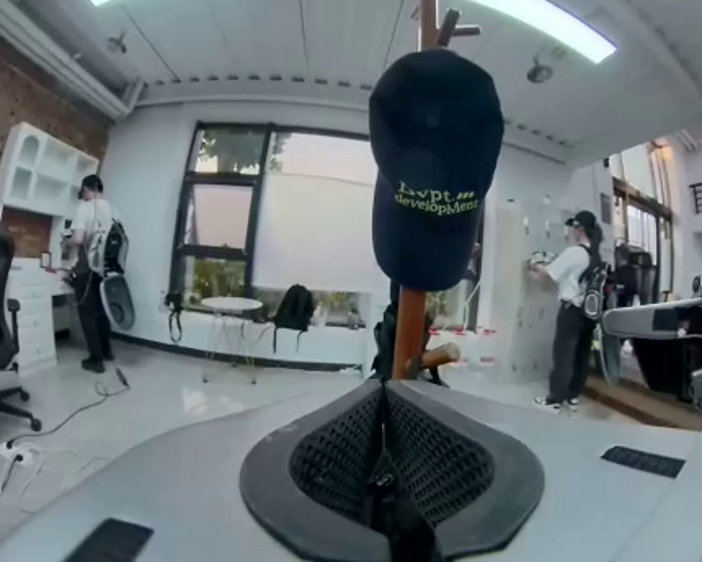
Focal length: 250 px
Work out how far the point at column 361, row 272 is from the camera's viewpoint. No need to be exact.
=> around 261cm
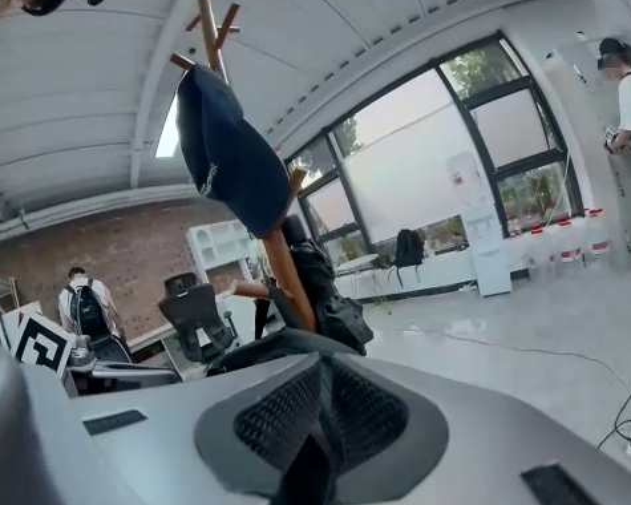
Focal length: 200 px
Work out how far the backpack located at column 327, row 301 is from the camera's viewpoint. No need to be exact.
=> around 30cm
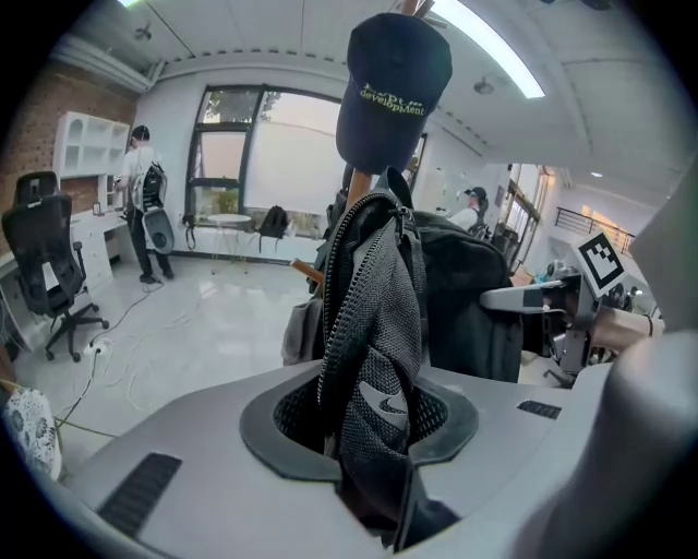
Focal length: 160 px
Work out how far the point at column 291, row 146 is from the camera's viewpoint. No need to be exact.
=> around 186cm
